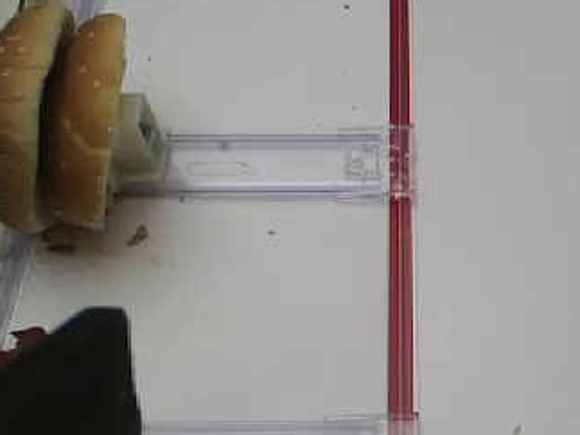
Q1. The red strip at (403, 405), left or right of the fingertips, and how much? No need to be exact. Use a full sentence.
A1. Laterally, the red strip at (403, 405) lies away from the gripper tips by 3 mm left.

Q2. Teleop check: in the wrist view, should I jog up or down to line up with the red strip at (403, 405), and how far? No need to be exact. Use a full sentence.
A2. In the wrist view, the vertical jog that puts the tool tip in line with the red strip at (403, 405) is 149 mm down.

